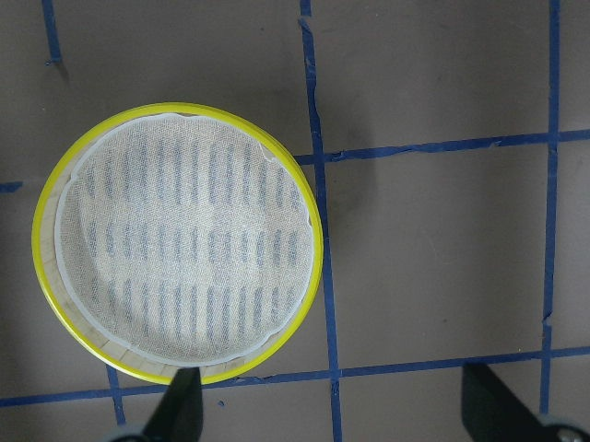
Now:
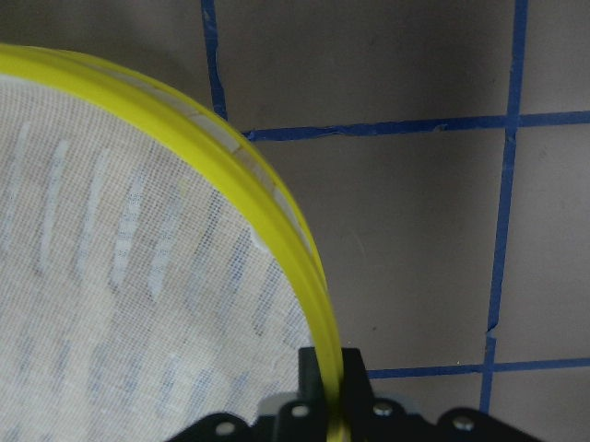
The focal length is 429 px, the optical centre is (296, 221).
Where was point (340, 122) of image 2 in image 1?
[414, 142]
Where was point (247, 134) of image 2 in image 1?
[338, 154]
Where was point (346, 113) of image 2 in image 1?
[418, 135]
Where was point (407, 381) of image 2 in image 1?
hidden
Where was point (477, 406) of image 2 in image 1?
[539, 392]
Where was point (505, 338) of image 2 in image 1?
[559, 326]
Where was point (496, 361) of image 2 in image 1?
[553, 347]
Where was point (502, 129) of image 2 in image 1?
[546, 144]
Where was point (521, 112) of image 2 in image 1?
[560, 130]
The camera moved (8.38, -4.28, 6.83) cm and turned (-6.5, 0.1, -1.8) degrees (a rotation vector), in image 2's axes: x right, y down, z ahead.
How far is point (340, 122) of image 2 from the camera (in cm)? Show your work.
Match in image 1: (414, 142)
Lens distortion: small
Corrected for the turn = (414, 142) rotated by (6.5, -0.1, 1.8) degrees = (420, 94)
Shift in x = 420 - 340 = 80 px
Pixels from centre = 420 - 296 = 124 px
Depth = (focal length * move right - pixels from centre * move ahead) / shift = (429 * 8.38 - 124 * 6.83) / 80 = (3595.02 - 846.92) / 80 = 2748.1 / 80 = 34.4 cm
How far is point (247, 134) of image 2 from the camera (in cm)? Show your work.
Match in image 1: (338, 154)
Lens distortion: small
Corrected for the turn = (338, 154) rotated by (6.5, -0.1, 1.8) degrees = (341, 104)
Shift in x = 341 - 247 = 94 px
Pixels from centre = 341 - 296 = 45 px
Depth = (focal length * move right - pixels from centre * move ahead) / shift = (429 * 8.38 - 45 * 6.83) / 94 = (3595.02 - 307.35) / 94 = 3287.67 / 94 = 35.0 cm
